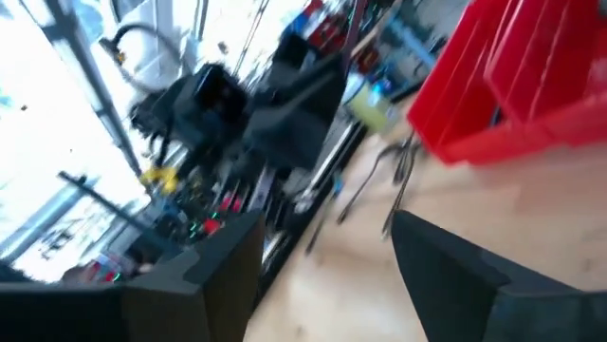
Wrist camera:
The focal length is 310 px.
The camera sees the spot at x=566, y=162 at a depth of 26 cm.
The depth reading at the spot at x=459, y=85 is 38 cm.
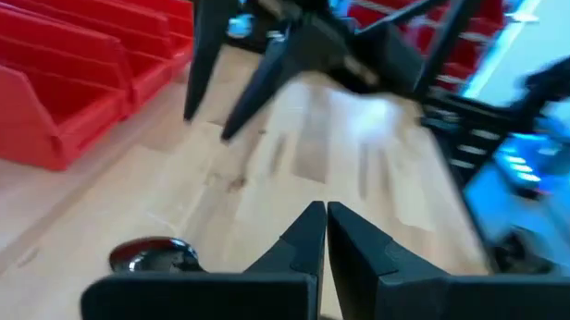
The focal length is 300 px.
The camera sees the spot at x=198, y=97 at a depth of 16 cm.
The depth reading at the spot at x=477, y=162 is 68 cm.
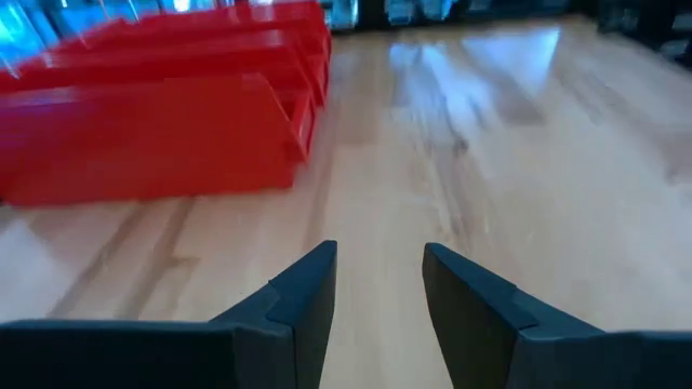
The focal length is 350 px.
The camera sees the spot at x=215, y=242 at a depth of 27 cm.
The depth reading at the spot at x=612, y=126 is 33 cm.
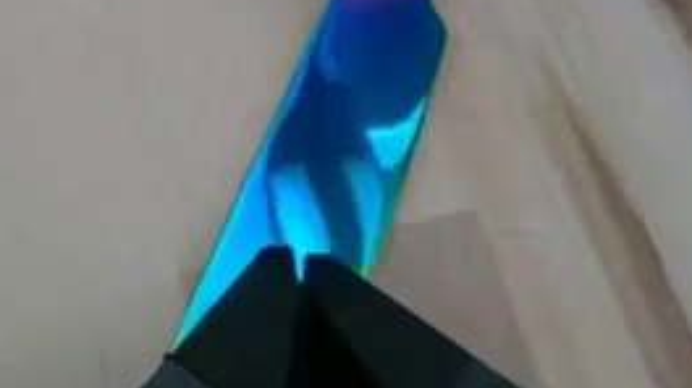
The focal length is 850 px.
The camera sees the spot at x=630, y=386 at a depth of 12 cm.
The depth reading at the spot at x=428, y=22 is 13 cm.
